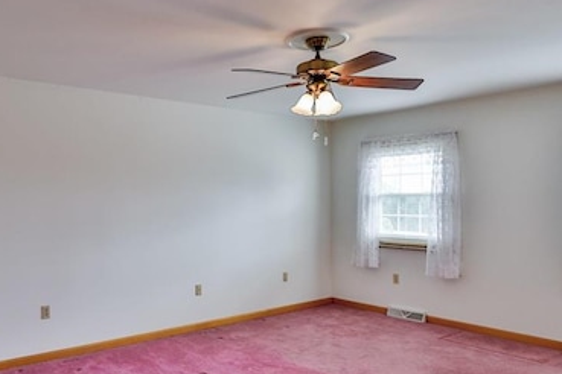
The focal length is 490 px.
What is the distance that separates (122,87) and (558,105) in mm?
3894

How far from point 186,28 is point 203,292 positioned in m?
3.03

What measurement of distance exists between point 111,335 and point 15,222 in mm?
1349

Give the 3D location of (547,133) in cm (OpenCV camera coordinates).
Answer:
(239, -48, 478)

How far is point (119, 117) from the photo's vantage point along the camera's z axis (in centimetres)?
445

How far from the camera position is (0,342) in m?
3.65

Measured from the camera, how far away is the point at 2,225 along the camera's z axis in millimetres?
3704

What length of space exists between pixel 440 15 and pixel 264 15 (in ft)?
3.19

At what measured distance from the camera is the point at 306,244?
6189 mm

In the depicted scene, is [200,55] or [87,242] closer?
[200,55]

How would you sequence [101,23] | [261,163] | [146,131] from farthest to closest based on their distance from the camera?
[261,163]
[146,131]
[101,23]

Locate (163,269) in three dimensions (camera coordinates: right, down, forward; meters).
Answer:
(-1.18, 0.83, 4.73)

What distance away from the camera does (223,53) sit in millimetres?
3373

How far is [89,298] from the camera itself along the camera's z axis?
418 cm

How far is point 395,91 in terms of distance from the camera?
15.5 feet

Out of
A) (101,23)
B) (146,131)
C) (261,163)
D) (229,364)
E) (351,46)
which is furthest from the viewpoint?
(261,163)

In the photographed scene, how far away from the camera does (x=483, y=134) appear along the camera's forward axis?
519 cm

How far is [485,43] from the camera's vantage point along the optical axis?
338cm

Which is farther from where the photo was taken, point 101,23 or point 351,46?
point 351,46

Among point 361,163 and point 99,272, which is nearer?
point 99,272

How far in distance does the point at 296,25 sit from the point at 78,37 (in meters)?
1.33

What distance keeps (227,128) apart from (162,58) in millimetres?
1984

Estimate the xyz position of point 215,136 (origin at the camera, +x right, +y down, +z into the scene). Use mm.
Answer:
(-725, -550, 5244)
